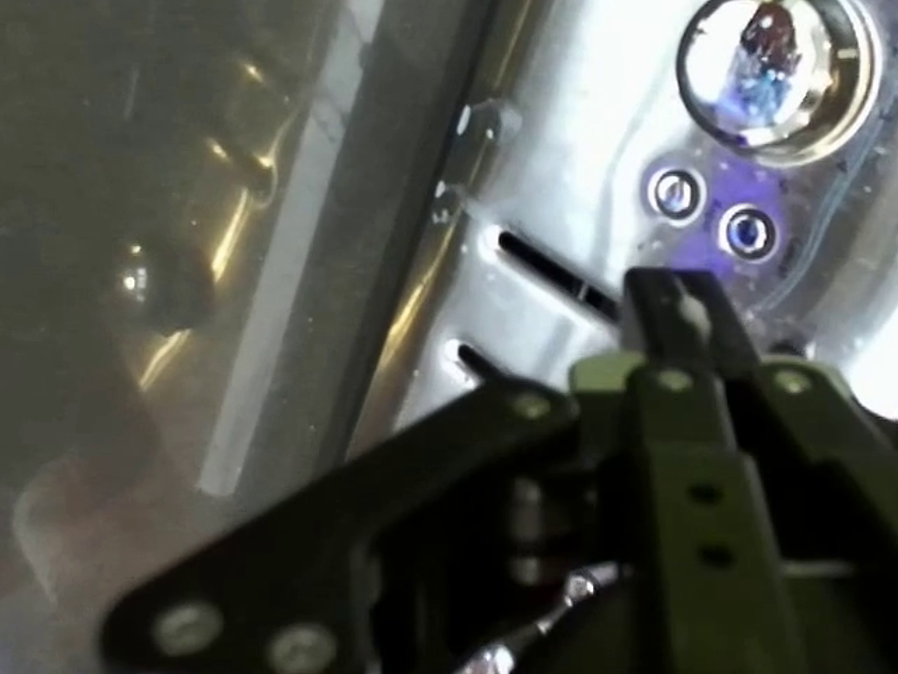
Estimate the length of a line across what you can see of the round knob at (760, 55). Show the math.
True size: about 3.9 cm
Edge pixels: (690, 25), (869, 103)
Apparent size = sqrt((869 - 690)^2 + (103 - 25)^2) = 195 px
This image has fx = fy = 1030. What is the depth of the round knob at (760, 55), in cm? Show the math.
Distance = focal length * true size / apparent size = 1030 * 3.9 / 195 = 20.6 cm
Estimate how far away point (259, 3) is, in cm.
24.8
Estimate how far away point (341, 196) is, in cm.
29.3
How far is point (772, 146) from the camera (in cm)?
20.7
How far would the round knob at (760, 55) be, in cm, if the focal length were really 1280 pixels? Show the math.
Distance = focal length * true size / apparent size = 1280 * 3.9 / 195 = 25.6 cm
